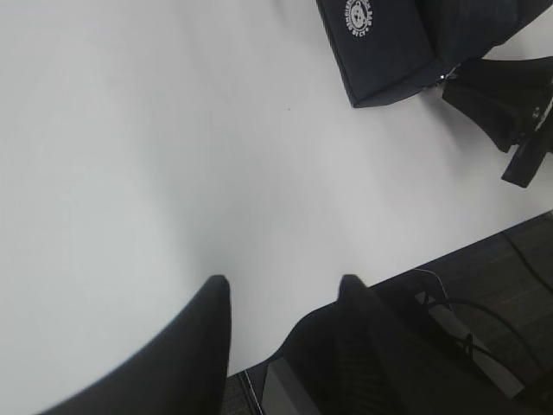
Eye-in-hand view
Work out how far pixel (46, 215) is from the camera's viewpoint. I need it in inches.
approximately 14.6 inches
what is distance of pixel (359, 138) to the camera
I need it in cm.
approximately 41.6 centimeters
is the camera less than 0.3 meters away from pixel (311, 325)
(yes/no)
no
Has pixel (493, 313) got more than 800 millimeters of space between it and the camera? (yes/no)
yes
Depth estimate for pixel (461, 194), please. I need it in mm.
approximately 430 millimeters
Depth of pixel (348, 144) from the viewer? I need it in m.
approximately 0.414 meters
